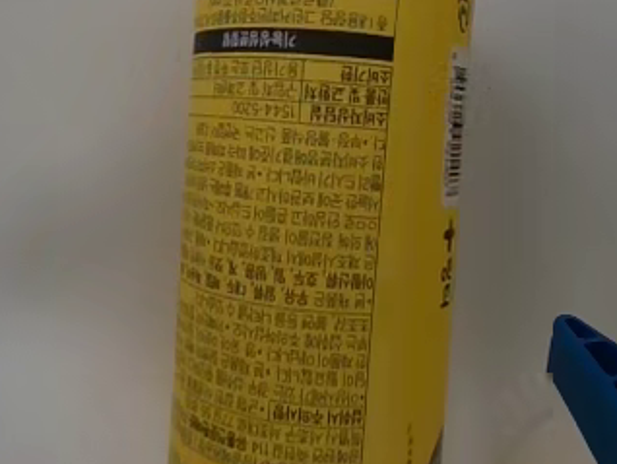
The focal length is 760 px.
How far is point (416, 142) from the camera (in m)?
0.152
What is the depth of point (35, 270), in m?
0.205
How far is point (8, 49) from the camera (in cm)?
20.4
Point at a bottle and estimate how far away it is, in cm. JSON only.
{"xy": [317, 338], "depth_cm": 14.9}
